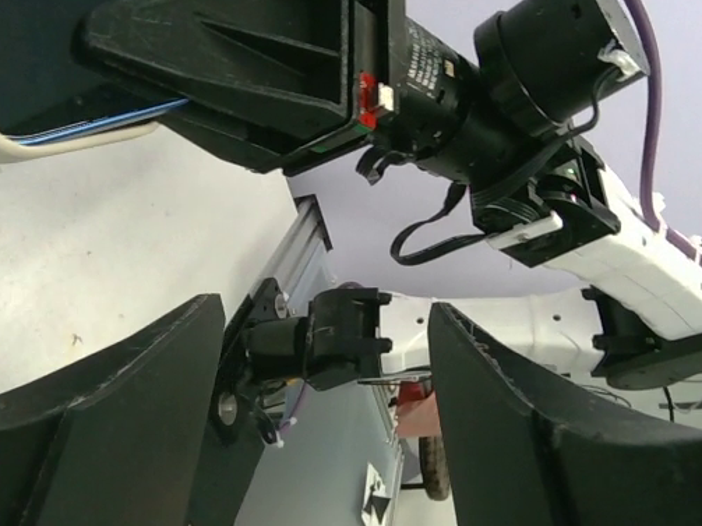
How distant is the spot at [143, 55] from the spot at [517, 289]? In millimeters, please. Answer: 762mm.
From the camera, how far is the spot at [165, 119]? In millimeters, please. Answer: 173mm.
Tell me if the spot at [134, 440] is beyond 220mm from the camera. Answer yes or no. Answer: No.
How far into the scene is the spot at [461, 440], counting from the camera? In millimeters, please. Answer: 113mm.
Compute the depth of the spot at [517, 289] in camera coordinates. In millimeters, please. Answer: 838mm.
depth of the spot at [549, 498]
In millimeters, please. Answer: 65mm.
